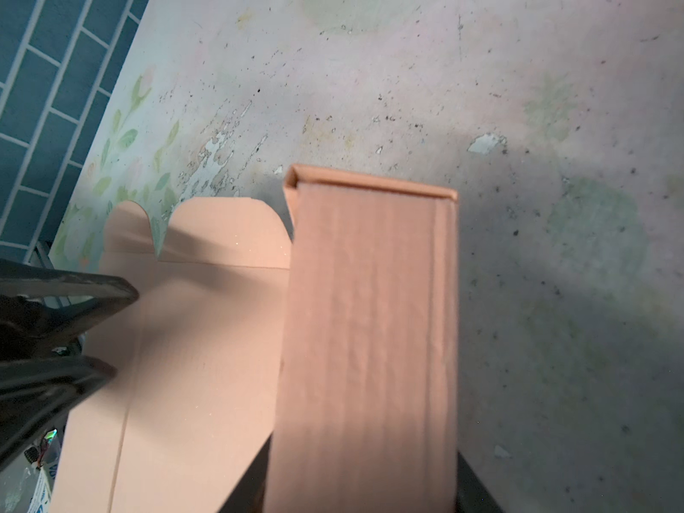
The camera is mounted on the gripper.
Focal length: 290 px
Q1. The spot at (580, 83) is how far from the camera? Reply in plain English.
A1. Around 5.3 inches.

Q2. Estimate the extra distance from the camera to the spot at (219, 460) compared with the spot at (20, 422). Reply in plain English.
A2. 1.4 inches farther.

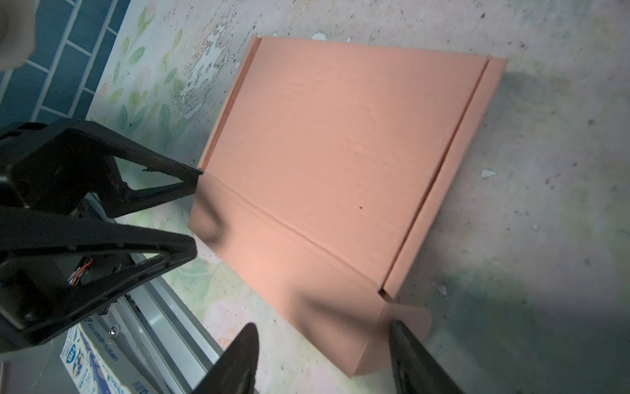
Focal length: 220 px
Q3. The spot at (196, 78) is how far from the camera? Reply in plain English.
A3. Around 10.5 inches.

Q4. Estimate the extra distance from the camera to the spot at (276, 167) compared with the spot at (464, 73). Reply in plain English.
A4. 1.4 inches farther.

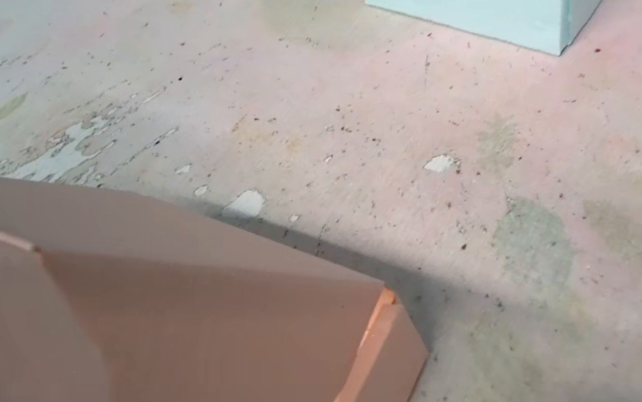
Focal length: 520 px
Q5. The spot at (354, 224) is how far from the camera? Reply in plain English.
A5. Around 9.7 inches.

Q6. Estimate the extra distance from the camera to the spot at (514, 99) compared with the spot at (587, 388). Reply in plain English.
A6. 3.5 inches farther.

